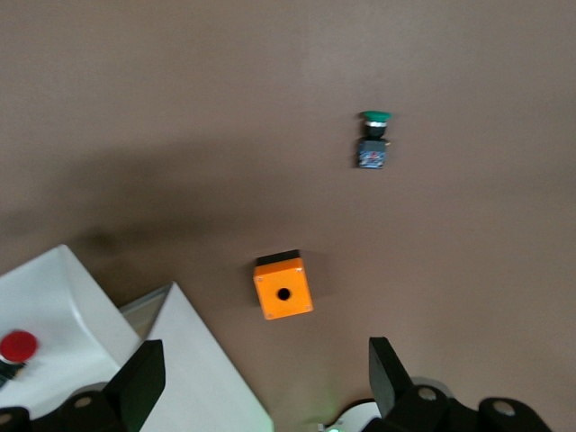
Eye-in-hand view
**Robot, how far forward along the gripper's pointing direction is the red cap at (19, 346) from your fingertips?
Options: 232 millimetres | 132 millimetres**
232 millimetres

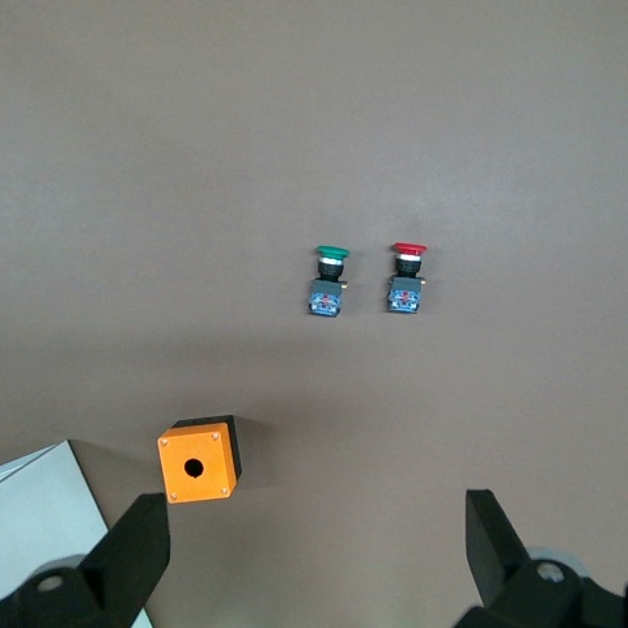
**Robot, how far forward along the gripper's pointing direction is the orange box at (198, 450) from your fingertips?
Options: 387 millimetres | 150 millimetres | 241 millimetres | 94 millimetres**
387 millimetres

